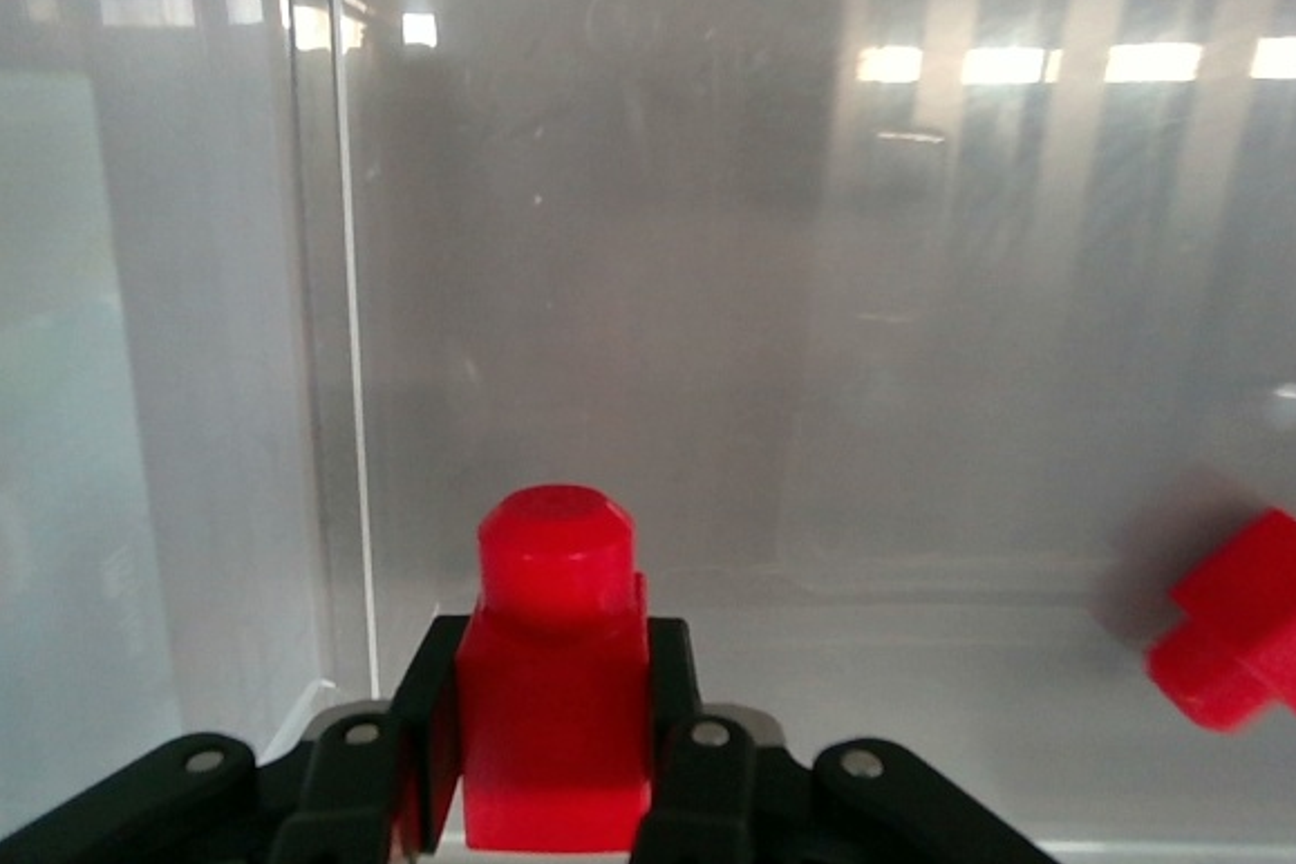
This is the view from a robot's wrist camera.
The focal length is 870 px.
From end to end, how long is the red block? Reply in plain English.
In the real world, the longest dimension of the red block is about 5.9 cm.

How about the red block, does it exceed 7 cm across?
Nope

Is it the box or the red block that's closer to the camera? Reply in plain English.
Weighing the box against the red block for camera distance, the nearer is the red block.

